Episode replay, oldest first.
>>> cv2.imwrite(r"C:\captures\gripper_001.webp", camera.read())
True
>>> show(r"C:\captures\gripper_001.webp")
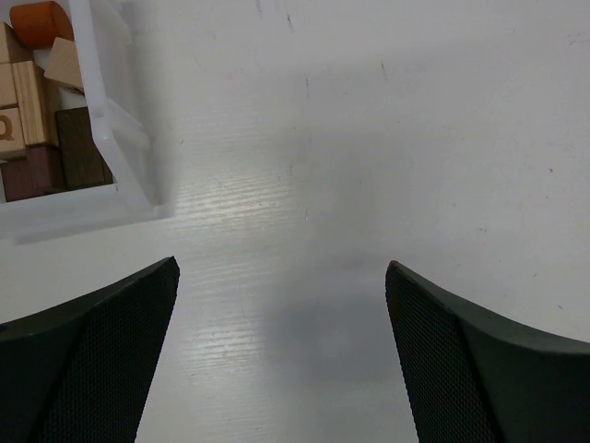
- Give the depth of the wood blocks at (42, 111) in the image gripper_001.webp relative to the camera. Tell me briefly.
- About 25.6 centimetres from the camera.
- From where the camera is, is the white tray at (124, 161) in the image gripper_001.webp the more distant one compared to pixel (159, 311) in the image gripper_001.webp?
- Yes.
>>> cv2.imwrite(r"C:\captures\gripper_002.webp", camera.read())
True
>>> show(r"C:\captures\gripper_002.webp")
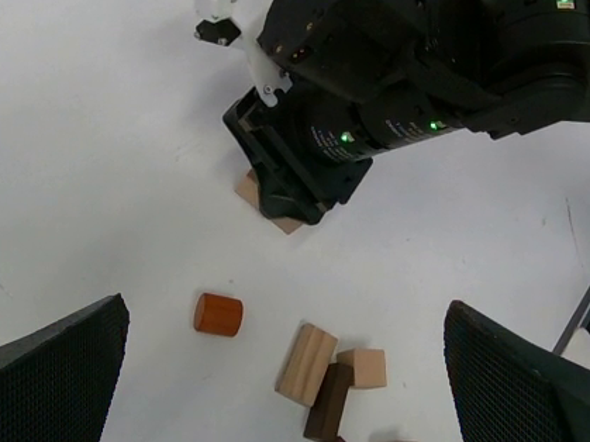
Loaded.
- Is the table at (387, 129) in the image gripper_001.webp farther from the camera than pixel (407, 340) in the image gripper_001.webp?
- Yes.
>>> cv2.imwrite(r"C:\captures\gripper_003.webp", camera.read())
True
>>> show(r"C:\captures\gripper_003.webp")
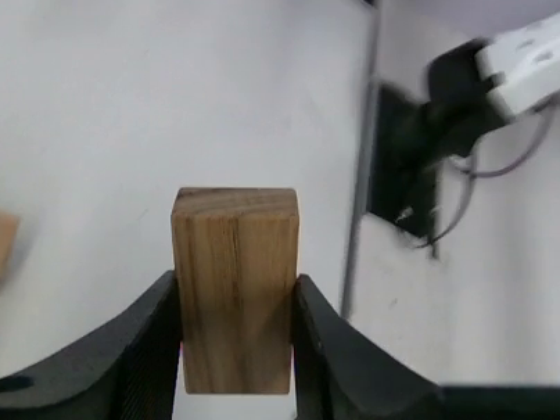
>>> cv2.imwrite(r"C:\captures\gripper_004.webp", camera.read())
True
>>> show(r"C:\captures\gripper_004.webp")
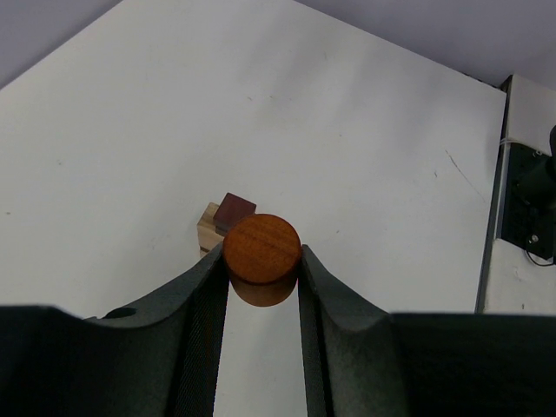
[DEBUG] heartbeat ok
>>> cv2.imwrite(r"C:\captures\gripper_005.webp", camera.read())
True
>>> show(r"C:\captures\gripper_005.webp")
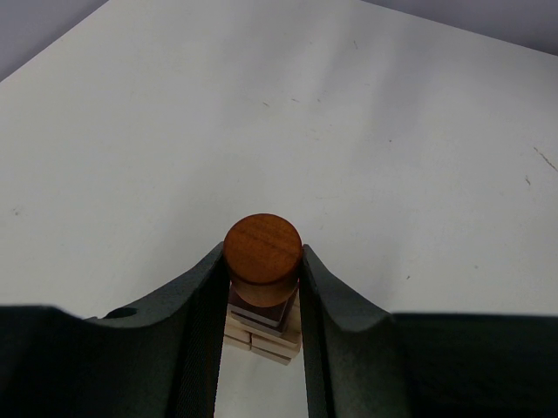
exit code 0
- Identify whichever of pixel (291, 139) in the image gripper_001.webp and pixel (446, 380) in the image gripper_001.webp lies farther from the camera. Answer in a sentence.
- The more distant is pixel (291, 139) in the image gripper_001.webp.
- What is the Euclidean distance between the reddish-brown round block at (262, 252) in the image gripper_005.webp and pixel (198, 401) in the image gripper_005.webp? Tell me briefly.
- Looks like 5.2 centimetres.
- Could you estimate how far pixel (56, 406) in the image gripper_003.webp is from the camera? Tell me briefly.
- 5.9 centimetres from the camera.
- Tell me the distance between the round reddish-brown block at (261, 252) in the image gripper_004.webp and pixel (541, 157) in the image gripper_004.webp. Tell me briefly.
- Close to 62.6 centimetres.
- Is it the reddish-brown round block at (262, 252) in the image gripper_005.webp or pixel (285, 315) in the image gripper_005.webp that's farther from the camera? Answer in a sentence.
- Pixel (285, 315) in the image gripper_005.webp is the farther one.
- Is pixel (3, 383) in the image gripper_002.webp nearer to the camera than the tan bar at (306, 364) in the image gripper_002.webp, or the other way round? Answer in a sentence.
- The nearer one is pixel (3, 383) in the image gripper_002.webp.
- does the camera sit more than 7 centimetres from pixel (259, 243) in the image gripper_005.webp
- Yes.
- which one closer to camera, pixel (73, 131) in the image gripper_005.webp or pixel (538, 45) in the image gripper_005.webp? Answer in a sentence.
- The closer one is pixel (73, 131) in the image gripper_005.webp.
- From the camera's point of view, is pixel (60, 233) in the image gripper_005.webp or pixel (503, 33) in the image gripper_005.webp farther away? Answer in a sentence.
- That would be pixel (503, 33) in the image gripper_005.webp.
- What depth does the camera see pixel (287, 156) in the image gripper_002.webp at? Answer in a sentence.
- The depth is 36.6 centimetres.
